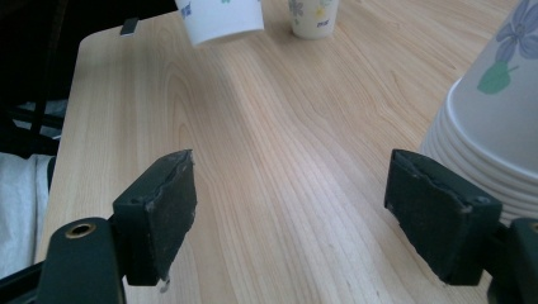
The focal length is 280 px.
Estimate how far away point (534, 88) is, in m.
0.091
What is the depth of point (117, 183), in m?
0.240
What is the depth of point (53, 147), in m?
0.355
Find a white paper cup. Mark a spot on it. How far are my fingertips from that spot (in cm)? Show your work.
Where the fingertips would meet: at (290, 167), depth ≈ 11.2 cm
White paper cup: at (218, 20), depth ≈ 17.9 cm
Forward = object depth - fingertip depth = 17.9 - 11.2 = 6.7 cm
Right of the fingertips ≈ -4.1 cm
Down from the fingertips ≈ -9.2 cm
Straight-line distance = √(forward² + right² + down²) = √(6.7² + (-4.1)² + (-9.2)²) = 12.1 cm
